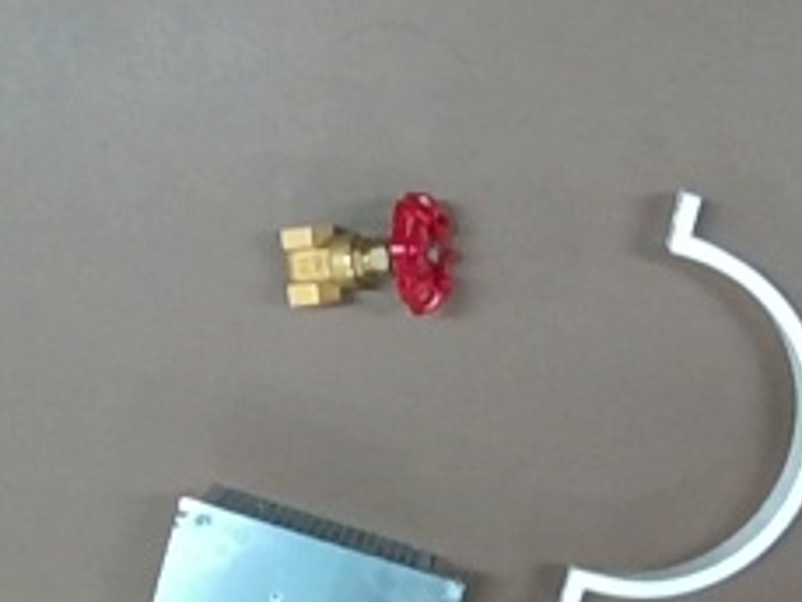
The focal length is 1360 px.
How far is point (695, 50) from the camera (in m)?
0.59
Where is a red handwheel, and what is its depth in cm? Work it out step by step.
Position in the image: (425, 257)
Edges: (422, 194), (422, 313)
Size in the image = 313 - 194 = 119 px
Real size ≈ 5.0 cm
Distance = focal length * real size / size in the image = 1360 * 5.0 / 119 = 57.1 cm
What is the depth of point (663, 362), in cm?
61.4
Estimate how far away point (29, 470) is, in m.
0.63
